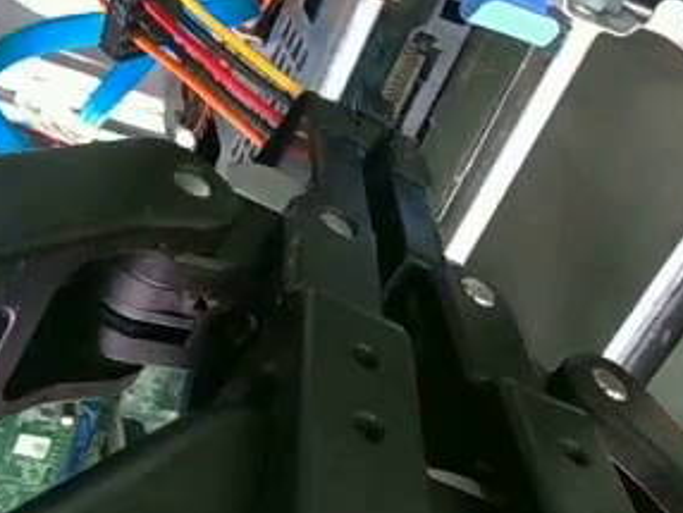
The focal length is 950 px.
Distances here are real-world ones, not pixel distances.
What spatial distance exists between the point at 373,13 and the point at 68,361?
0.321 ft

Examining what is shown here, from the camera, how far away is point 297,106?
0.15 metres

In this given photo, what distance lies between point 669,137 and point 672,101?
0.01 metres

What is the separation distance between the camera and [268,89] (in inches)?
6.12

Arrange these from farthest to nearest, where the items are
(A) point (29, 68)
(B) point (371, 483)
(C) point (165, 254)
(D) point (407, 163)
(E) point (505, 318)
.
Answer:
(A) point (29, 68) → (D) point (407, 163) → (E) point (505, 318) → (C) point (165, 254) → (B) point (371, 483)

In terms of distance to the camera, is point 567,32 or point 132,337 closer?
point 132,337

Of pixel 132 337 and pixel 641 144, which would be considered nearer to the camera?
pixel 132 337

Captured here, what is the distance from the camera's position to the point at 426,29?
6.85 inches

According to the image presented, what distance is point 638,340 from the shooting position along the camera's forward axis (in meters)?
0.21

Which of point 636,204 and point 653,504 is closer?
point 653,504

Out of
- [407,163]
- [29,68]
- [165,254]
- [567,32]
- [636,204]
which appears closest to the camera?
[165,254]

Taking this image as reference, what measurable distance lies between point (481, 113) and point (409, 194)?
4.8 centimetres

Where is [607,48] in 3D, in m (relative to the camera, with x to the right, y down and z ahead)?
(0.074, -0.059, 0.269)

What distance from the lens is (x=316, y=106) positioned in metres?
0.15

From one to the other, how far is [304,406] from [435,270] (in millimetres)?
53

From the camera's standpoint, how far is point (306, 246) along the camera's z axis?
0.372 ft

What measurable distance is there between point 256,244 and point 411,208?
33 mm

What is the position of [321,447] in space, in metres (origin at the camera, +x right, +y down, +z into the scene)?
(-0.002, 0.015, 0.077)

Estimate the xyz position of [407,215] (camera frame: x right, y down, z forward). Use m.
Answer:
(0.009, -0.006, 0.140)

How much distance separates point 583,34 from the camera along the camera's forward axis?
18.0 centimetres

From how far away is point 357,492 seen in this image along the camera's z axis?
74 millimetres

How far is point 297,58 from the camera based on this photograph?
0.21 m
